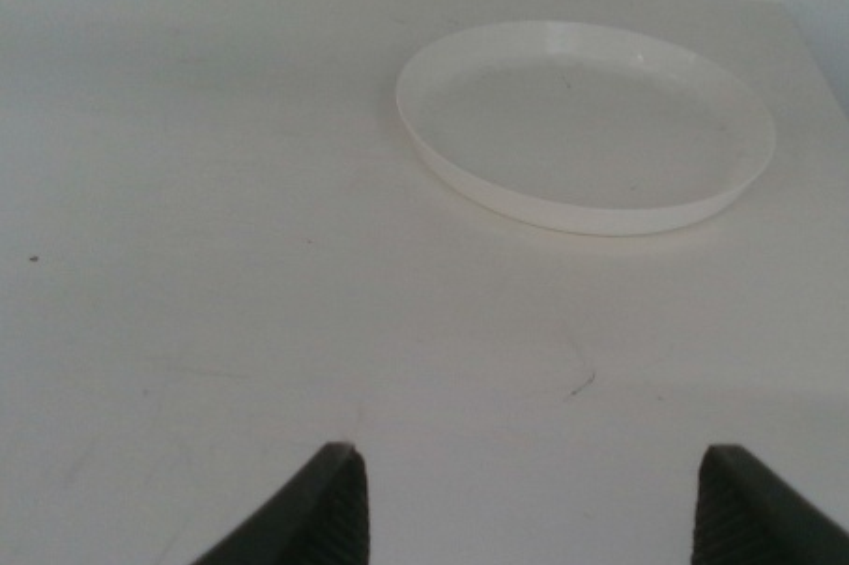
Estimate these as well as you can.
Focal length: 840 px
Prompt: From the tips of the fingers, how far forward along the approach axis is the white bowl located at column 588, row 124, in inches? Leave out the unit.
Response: 13.5

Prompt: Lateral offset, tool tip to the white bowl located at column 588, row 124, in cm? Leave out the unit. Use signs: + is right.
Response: 4.1

